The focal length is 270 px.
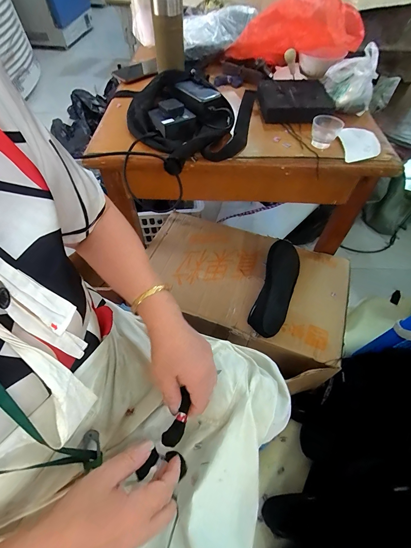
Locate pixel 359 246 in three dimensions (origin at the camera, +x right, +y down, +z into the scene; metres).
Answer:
(0.639, -0.116, 1.104)

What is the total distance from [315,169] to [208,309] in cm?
39.0

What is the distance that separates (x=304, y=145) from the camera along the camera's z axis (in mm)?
522

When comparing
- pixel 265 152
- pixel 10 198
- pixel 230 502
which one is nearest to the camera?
pixel 10 198

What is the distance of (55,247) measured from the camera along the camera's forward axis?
0.230 m

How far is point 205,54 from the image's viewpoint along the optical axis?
0.727 metres

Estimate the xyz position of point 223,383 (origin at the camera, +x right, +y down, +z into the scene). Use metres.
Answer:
(0.027, 0.162, 0.392)

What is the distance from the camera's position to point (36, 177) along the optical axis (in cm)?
21.2

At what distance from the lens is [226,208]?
46.53 inches

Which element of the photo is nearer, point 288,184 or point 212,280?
point 288,184

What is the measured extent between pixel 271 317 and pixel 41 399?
1.525 feet

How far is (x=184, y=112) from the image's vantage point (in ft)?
1.766

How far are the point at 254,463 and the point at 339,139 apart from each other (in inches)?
22.99

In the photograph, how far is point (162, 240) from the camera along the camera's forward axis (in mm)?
795

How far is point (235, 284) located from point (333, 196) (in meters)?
0.293

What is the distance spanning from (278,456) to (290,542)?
16.2 centimetres

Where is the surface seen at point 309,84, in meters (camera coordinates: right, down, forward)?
(0.245, -0.445, 0.621)

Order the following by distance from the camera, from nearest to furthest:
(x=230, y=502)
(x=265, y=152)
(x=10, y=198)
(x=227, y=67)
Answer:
1. (x=10, y=198)
2. (x=230, y=502)
3. (x=265, y=152)
4. (x=227, y=67)

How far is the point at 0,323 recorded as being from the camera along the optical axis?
0.192 meters

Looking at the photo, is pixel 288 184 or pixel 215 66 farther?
pixel 215 66

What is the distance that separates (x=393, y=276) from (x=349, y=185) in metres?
0.714

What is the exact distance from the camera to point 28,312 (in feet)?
0.676

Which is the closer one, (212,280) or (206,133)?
(206,133)
